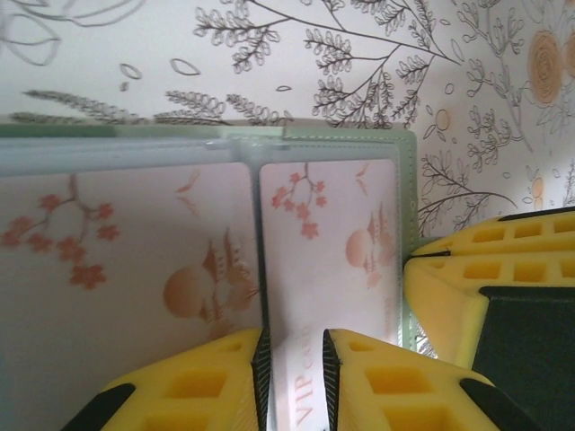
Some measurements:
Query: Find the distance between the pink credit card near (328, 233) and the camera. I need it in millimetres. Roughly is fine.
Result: 117
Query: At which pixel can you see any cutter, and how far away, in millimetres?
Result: Can't see any cutter.
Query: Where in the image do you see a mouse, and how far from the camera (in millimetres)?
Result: Mouse not visible.
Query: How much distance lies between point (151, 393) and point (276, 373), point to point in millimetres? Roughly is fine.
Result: 53
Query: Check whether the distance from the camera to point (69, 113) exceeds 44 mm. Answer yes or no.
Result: Yes.
